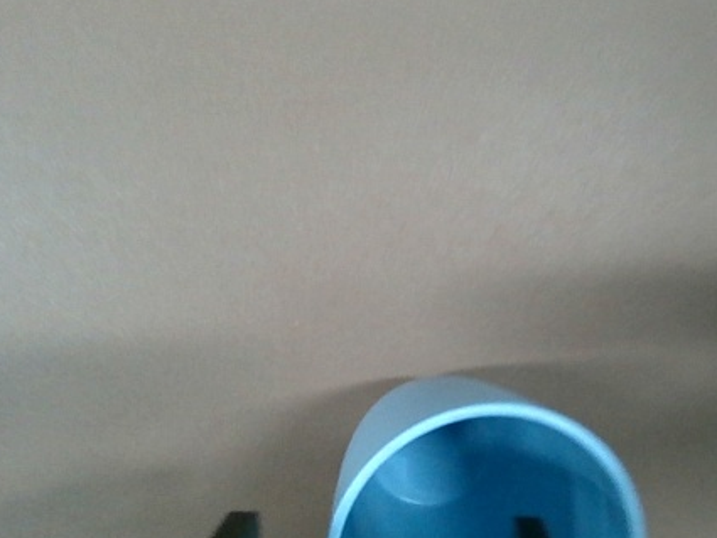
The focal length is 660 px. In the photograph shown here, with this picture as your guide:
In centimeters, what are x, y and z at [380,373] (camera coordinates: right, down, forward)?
(0.9, 4.0, 24.7)

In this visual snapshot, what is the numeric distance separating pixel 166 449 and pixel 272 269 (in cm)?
7.8

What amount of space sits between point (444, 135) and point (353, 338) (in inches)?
3.27

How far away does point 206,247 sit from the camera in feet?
0.809

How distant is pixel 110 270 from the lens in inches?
9.70

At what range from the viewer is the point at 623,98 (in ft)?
0.814

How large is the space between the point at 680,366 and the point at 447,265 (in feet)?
0.339

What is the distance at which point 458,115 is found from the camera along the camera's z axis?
0.247m

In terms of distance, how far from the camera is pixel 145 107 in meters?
0.246

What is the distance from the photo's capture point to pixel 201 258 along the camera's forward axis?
0.247m

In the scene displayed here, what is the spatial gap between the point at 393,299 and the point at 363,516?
0.081 m

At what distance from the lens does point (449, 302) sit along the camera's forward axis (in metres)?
0.247

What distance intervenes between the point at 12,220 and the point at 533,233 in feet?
0.621

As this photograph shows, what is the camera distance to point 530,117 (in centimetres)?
24.7

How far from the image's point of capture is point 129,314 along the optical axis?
246 mm

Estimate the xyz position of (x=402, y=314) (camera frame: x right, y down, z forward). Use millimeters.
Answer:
(17, 17, 247)

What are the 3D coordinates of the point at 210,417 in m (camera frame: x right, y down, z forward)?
(-0.055, 0.056, 0.247)

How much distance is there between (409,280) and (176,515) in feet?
0.409
